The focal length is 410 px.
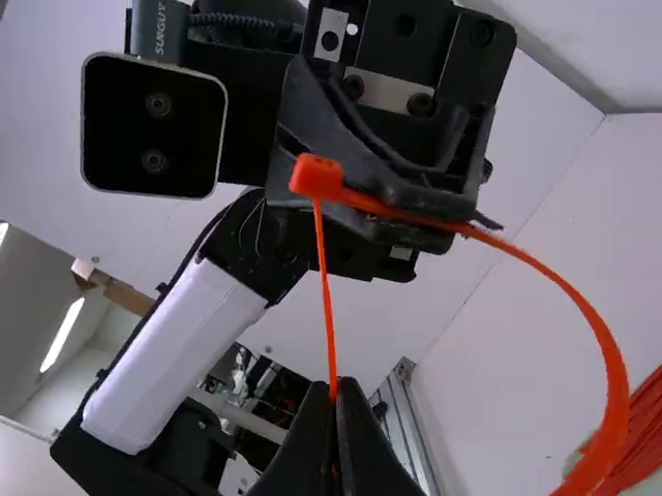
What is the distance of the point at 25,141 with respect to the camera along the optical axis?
0.721 meters

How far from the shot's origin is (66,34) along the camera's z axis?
2.206 feet

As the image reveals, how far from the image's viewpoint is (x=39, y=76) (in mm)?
691

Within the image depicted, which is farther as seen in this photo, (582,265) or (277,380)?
(277,380)

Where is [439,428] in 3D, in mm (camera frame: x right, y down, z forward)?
(188, 309, 711)

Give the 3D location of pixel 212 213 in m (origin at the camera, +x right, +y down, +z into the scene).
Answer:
(-0.228, -0.075, 0.771)

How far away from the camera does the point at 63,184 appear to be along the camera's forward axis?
0.745 m

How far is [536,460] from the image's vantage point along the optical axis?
51.1 cm

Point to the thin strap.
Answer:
[326,300]

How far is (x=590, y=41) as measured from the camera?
622 millimetres

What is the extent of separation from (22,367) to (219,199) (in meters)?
3.826

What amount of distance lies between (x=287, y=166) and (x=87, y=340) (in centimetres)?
500.5

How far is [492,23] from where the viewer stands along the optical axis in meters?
0.122

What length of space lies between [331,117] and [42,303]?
4042 mm

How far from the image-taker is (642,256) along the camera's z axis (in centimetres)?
52.9

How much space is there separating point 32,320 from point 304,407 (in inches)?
161.34

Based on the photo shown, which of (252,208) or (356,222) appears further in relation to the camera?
(252,208)

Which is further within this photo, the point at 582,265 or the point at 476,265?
the point at 476,265
